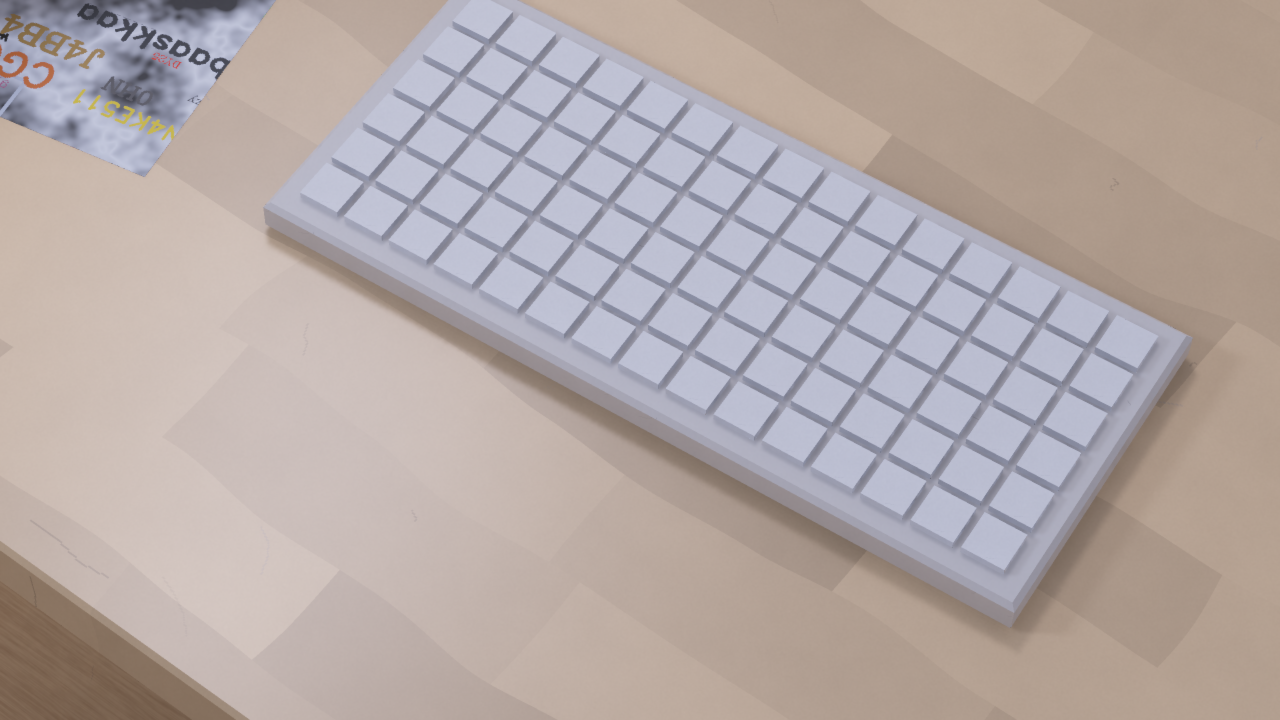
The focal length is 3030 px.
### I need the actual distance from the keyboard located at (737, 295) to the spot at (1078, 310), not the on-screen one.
That's roughly 11.8 cm.

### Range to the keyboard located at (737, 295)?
104.6 cm.

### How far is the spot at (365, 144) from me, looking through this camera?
It's roughly 108.0 cm from the lens.

